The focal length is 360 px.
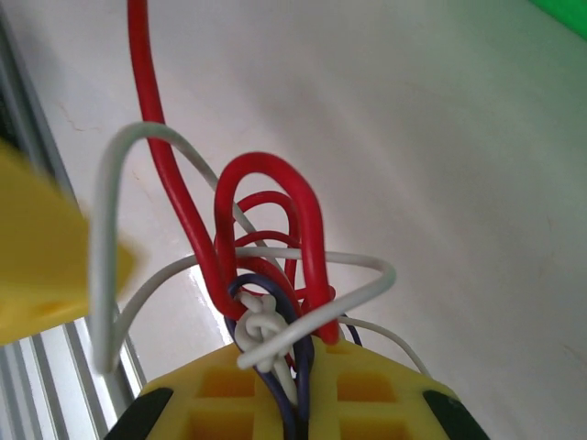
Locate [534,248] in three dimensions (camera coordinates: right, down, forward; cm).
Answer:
(12.9, 1.5, 19.0)

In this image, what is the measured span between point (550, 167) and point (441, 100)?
72 millimetres

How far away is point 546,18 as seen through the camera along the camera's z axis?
217 millimetres

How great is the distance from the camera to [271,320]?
6.1cm

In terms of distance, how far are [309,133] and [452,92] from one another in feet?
0.30

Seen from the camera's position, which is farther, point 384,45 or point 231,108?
point 231,108

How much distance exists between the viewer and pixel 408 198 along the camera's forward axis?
0.21 meters

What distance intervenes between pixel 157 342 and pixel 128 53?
241 mm

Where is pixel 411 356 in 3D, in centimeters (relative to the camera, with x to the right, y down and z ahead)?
(6.4, 7.3, 19.2)

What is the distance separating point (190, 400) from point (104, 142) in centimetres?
28.4

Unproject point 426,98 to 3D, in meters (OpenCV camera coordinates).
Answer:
(0.085, -0.077, 0.226)

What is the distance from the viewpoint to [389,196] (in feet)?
0.71

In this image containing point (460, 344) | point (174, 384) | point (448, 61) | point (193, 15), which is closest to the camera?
point (174, 384)

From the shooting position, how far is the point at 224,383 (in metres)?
0.07

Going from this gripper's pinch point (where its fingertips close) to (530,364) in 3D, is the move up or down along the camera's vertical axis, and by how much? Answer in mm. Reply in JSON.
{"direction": "down", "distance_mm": 38}

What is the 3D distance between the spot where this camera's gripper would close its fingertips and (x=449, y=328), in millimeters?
130

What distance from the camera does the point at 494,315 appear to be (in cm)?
18.7

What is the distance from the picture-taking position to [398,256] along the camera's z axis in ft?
0.68

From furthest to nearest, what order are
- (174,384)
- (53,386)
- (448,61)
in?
(53,386) > (448,61) > (174,384)

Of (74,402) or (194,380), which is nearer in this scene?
(194,380)

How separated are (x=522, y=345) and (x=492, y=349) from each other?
0.01 m

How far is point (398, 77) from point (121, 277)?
0.22 metres

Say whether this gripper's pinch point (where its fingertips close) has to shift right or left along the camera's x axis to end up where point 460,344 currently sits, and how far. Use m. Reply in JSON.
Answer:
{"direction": "right", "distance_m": 0.088}

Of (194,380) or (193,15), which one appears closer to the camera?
(194,380)

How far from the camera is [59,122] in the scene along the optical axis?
311mm

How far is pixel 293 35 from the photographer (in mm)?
266

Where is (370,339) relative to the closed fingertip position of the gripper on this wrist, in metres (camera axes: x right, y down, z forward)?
(0.042, 0.033, 0.107)
